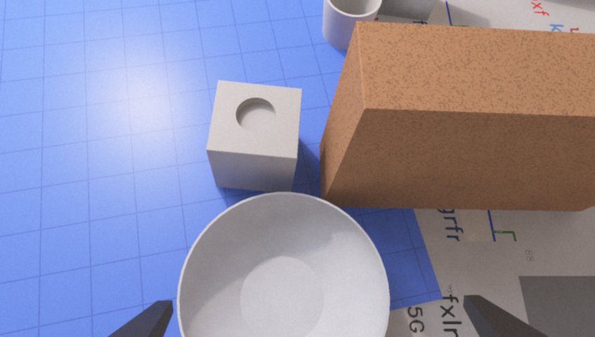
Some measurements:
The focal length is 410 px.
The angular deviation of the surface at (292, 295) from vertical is 90°.
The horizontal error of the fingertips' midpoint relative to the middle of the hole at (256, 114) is 15 cm.
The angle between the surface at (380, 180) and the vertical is 0°.
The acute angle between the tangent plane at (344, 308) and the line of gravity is 57°.
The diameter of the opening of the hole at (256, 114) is 3 cm.
